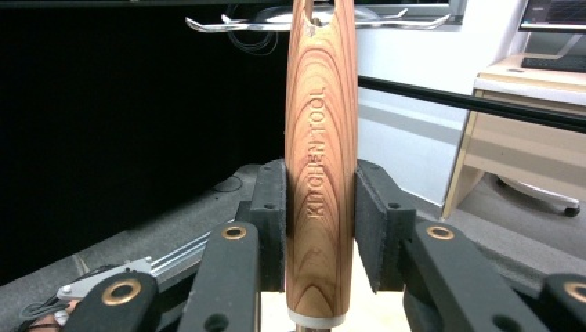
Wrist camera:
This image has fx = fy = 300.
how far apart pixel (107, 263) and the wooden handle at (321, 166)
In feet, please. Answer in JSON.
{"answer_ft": 5.1}
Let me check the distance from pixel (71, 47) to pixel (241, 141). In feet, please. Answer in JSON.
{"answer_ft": 2.9}
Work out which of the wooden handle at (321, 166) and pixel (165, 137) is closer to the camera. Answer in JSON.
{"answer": "wooden handle at (321, 166)"}
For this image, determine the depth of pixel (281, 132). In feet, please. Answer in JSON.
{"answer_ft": 6.1}
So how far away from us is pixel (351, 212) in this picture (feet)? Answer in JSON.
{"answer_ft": 0.3}
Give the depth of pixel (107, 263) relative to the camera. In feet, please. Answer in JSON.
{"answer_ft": 4.3}
